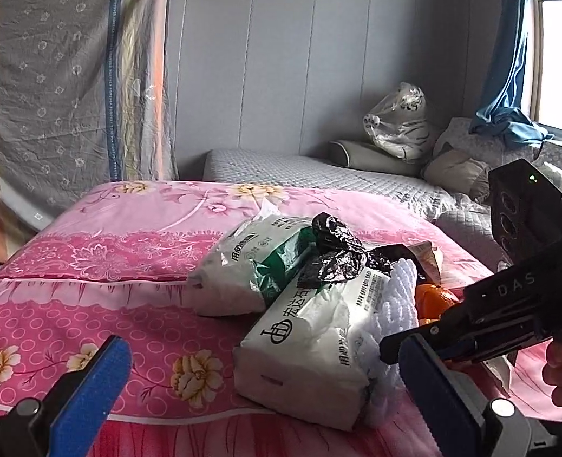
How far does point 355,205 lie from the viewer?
0.654m

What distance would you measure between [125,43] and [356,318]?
1.461 metres

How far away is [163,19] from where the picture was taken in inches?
47.57

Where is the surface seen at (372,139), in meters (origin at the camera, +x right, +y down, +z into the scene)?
(0.554, -0.538, 1.909)

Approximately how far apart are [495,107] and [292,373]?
6.851ft

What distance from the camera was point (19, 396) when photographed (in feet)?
0.506

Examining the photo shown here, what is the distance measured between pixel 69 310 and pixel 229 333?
0.155 meters

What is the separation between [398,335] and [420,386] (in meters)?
0.083

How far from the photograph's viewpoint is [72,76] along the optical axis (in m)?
1.132

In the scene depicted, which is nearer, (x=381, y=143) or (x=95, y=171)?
(x=95, y=171)

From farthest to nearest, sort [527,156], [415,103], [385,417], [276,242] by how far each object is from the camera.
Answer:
[415,103]
[527,156]
[276,242]
[385,417]

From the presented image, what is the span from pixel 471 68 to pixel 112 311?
2.826 m

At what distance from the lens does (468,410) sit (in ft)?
0.213

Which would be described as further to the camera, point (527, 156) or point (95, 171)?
point (527, 156)

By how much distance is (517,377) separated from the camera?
22.1 cm

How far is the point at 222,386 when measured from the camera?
0.686 feet

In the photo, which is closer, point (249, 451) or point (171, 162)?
point (249, 451)

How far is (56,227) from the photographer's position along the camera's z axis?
424mm

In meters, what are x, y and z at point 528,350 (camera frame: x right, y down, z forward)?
(0.256, 0.121, 0.255)

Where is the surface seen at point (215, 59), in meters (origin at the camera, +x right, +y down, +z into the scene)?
(-0.370, -0.988, 1.742)

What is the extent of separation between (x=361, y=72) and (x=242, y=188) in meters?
1.741

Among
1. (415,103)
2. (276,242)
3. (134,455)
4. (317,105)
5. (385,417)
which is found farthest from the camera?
(317,105)

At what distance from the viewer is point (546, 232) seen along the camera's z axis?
5.12 inches
